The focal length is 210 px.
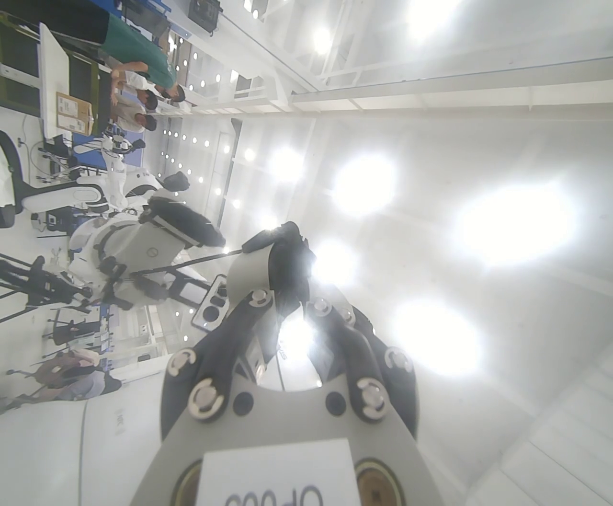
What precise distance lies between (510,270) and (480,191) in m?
0.78

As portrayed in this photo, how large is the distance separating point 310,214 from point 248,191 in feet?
7.28

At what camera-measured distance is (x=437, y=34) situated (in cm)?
247.1

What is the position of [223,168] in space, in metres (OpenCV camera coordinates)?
(-1.907, -2.213, 5.728)

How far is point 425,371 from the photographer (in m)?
2.29

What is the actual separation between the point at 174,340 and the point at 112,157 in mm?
5012

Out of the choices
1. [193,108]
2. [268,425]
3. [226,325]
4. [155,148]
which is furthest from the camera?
[155,148]

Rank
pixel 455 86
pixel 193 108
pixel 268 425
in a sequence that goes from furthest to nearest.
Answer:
pixel 193 108, pixel 455 86, pixel 268 425

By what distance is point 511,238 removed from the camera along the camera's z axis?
160.9 centimetres

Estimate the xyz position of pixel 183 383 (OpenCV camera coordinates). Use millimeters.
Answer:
(-38, 45, 73)

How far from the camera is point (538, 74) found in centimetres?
132.5

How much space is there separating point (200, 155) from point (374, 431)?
7612 mm

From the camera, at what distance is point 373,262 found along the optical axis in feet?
9.65

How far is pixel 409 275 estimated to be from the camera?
257.1cm

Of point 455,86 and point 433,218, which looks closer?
point 455,86

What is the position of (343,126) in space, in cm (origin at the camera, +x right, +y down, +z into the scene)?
(72.6, -186.2, 317.8)

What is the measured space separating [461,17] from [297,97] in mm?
1939

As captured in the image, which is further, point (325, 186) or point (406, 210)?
point (325, 186)

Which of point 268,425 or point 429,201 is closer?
point 268,425

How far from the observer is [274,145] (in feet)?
14.24

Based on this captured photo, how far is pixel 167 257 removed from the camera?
23.6cm

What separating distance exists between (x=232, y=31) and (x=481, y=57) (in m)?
2.65

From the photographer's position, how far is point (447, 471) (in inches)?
86.06
